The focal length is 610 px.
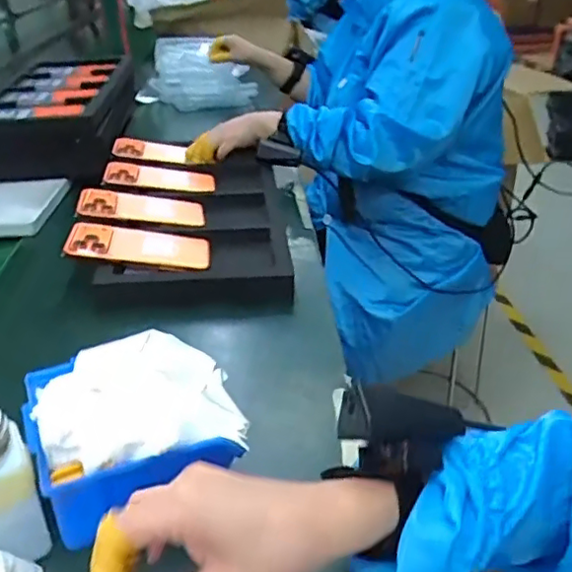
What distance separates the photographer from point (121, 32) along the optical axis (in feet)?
4.171

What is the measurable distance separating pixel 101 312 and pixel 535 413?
1.217 meters

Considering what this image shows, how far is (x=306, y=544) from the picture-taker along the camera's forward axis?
31.1 centimetres

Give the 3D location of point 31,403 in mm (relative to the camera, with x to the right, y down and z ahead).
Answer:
(-179, 82, 427)

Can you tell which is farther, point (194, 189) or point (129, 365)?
point (194, 189)

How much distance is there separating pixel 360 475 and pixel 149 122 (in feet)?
3.468

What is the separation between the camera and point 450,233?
1.029m

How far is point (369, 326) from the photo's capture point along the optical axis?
1061 millimetres

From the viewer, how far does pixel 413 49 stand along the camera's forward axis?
82.5 centimetres

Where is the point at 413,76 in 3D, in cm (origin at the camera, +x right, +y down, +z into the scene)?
(17.9, -29.4, 84.7)

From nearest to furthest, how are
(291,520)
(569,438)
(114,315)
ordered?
(291,520), (569,438), (114,315)

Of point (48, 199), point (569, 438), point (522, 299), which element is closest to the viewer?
point (569, 438)

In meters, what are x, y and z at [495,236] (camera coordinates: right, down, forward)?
(0.373, -0.089, 1.087)

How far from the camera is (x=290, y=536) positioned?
31.1cm

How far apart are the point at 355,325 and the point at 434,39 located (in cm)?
48.6

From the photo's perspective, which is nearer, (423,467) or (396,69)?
(423,467)

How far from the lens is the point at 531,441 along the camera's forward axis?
1.261 feet

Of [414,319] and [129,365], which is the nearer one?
[129,365]

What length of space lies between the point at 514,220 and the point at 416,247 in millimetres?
226

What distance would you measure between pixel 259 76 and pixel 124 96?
270 millimetres

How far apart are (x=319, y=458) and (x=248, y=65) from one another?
848 millimetres

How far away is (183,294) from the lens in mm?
639

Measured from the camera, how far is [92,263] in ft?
2.164
